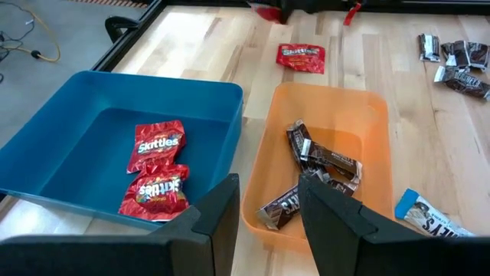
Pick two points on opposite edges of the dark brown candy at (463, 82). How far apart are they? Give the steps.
True span: about 2.9 cm
Opposite edges: (460, 92), (467, 74)
Span in the image = sqrt((467 - 460)^2 + (92 - 74)^2) = 19 px
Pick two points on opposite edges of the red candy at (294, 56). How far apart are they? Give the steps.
True span: about 8.1 cm
Opposite edges: (277, 54), (324, 60)
Span in the image = sqrt((324 - 277)^2 + (60 - 54)^2) = 47 px
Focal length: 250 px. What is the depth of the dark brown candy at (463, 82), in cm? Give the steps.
Distance = focal length * true span / span in the image = 250 * 2.9 / 19 = 38.2 cm
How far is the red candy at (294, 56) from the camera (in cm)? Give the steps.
Distance = focal length * true span / span in the image = 250 * 8.1 / 47 = 43.1 cm
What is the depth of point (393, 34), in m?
0.458
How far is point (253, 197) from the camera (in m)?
0.260
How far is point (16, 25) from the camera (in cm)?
248.7
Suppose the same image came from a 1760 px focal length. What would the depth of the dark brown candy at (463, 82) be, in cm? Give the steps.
Distance = focal length * true span / span in the image = 1760 * 2.9 / 19 = 268.6 cm
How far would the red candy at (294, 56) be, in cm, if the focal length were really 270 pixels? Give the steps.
Distance = focal length * true span / span in the image = 270 * 8.1 / 47 = 46.5 cm
